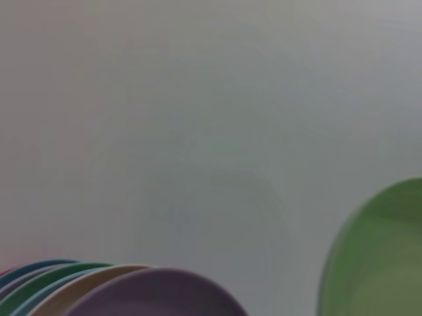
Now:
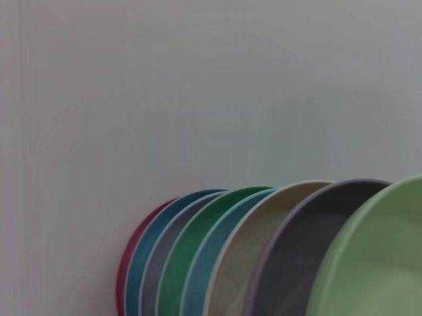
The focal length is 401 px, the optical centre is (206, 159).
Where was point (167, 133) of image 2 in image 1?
[35, 194]
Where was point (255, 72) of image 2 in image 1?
[139, 148]
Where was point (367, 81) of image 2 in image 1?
[241, 172]
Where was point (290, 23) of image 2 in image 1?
[179, 110]
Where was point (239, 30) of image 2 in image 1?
[129, 107]
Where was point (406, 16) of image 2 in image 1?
[281, 121]
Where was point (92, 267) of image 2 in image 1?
out of view
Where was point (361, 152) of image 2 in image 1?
[227, 237]
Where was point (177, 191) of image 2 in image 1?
[33, 256]
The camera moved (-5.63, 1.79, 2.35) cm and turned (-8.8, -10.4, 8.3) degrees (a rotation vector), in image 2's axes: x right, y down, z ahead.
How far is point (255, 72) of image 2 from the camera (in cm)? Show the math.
Match in image 1: (139, 148)
Lens distortion: small
Without the rotation = (139, 148) rotated by (8.8, 10.4, -8.3) degrees = (206, 91)
Disparity in x = 206 - 255 = -49 px
Pixels from centre = 206 - 206 = 0 px
Depth = (focal length × move right - pixels from centre × move ahead) / disparity = (401 × (-5.63) - 0 × 2.35) / (-49) = (-2257.63 - 0) / (-49) = -2257.63 / (-49) = 46.1 cm
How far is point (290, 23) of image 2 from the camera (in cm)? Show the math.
Match in image 1: (179, 110)
Lens distortion: small
Without the rotation = (179, 110) rotated by (8.8, 10.4, -8.3) degrees = (241, 45)
Disparity in x = 241 - 290 = -49 px
Pixels from centre = 241 - 206 = 35 px
Depth = (focal length × move right - pixels from centre × move ahead) / disparity = (401 × (-5.63) - 35 × 2.35) / (-49) = (-2257.63 - 82.25) / (-49) = -2339.88 / (-49) = 47.8 cm
